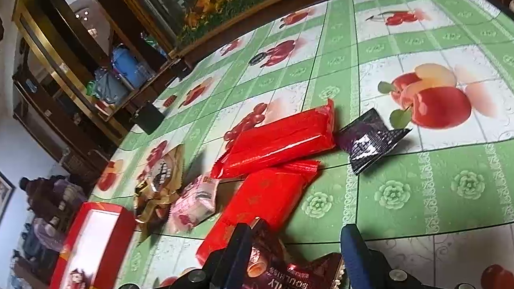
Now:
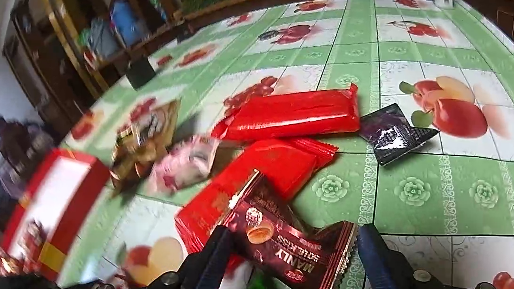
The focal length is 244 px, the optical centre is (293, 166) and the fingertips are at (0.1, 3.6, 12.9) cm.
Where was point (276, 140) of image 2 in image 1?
[267, 168]
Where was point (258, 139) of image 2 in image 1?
[252, 170]
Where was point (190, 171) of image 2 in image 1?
[199, 209]
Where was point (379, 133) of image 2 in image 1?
[352, 144]
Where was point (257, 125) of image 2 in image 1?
[247, 159]
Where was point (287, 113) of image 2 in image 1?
[271, 143]
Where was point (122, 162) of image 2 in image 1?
[144, 208]
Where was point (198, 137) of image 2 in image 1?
[202, 177]
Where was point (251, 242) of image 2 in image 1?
[249, 276]
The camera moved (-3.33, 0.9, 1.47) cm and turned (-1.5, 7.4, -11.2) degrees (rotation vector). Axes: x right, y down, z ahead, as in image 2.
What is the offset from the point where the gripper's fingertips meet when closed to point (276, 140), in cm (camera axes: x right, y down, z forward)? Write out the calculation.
Match in image 1: (267, 168)
Lens distortion: small
With the camera's turn undone = (267, 168) rotated by (1.5, -7.4, 11.2) degrees = (235, 153)
Parallax in x = 235 − 276 = -41 px
Pixels from centre = 235 − 293 = -58 px
Depth = (focal length × move right − pixels from centre × move ahead) ÷ parallax = (244 × (-3.33) − (-58) × 1.47) ÷ (-41) = (-812.52 − (-85.26)) ÷ (-41) = -727.26 ÷ (-41) = 17.7 cm
Right of the camera = (x − centre x) × depth ÷ focal length = (276 − 293) × 17.7 ÷ 244 = -1.2 cm
Down from the camera = (y − centre y) × depth ÷ focal length = (140 − 166) × 17.7 ÷ 244 = -1.9 cm
Offset = (right, down, depth) − fingertips = (-1.2, -1.9, 17.7) − (0.1, 3.6, 12.9) = (-1.3, -5.5, 4.8) cm
If I closed now, would that point be between the fingertips? no
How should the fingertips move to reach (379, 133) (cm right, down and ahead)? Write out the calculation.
Match in image 1: (352, 144)
Lens distortion: small
With the camera's turn undone = (352, 144) rotated by (1.5, -7.4, 11.2) degrees = (323, 147)
Parallax in x = 323 − 379 = -56 px
Pixels from centre = 323 − 293 = 30 px
Depth = (focal length × move right − pixels from centre × move ahead) ÷ parallax = (244 × (-3.33) − 30 × 1.47) ÷ (-56) = (-812.52 − 44.1) ÷ (-56) = -856.62 ÷ (-56) = 15.3 cm
Right of the camera ≈ 5.7 cm
Down from the camera ≈ -2.2 cm
Offset = (right, down, depth) − fingertips = (5.7, -2.2, 15.3) − (0.1, 3.6, 12.9) = (5.6, -5.8, 2.4) cm
If I closed now, would that point be between the fingertips? no
